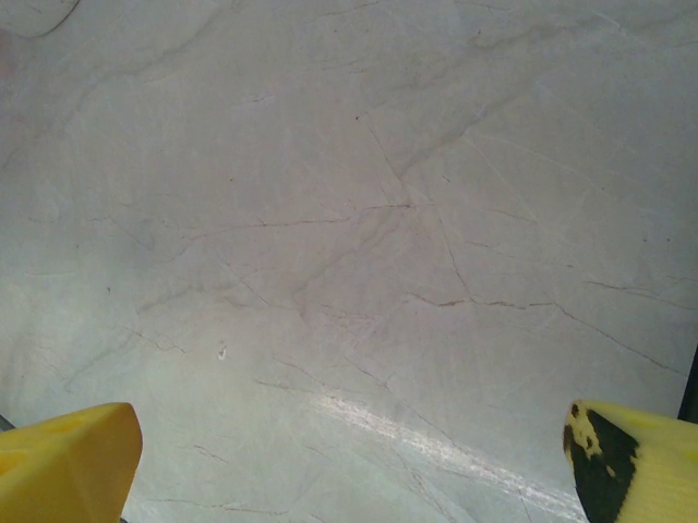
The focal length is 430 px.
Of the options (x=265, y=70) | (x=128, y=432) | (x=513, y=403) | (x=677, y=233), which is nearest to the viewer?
(x=128, y=432)

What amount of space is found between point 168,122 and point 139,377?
0.196m

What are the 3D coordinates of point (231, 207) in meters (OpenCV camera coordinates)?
(-0.074, -0.037, 0.283)

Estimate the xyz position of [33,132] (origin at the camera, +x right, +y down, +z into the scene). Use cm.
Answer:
(-30.8, -13.0, 42.1)

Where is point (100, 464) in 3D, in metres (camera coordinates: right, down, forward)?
(-0.046, 0.038, 0.080)

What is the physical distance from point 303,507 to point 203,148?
0.789ft

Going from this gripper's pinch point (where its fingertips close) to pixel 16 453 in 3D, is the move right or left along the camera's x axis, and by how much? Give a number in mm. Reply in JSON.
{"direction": "left", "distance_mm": 55}

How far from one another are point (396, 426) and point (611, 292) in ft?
0.395

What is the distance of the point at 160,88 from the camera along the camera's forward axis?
0.322 meters

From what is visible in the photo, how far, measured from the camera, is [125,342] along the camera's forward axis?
340 millimetres

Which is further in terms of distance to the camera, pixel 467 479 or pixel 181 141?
pixel 181 141

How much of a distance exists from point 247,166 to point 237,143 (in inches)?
0.73

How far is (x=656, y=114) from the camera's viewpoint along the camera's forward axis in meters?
0.168

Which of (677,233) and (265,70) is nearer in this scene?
(677,233)

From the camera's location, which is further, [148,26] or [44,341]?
[44,341]

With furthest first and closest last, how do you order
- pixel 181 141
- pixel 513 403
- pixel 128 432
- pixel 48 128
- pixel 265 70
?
1. pixel 48 128
2. pixel 181 141
3. pixel 265 70
4. pixel 513 403
5. pixel 128 432

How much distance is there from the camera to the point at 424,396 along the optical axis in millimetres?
215

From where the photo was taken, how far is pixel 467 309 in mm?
205

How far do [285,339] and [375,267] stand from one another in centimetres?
7.5

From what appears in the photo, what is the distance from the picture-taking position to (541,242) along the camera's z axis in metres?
0.189

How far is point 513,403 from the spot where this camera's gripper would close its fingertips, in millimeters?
130

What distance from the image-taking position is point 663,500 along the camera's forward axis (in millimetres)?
66

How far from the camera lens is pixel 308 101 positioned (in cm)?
25.3

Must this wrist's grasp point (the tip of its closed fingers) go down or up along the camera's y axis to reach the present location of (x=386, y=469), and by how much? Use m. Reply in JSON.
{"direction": "down", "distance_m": 0.074}

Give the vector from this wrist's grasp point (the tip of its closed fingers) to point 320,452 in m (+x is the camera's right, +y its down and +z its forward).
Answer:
(-0.015, 0.075, 0.154)

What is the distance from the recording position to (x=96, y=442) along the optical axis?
0.260ft

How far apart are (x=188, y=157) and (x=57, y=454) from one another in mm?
267
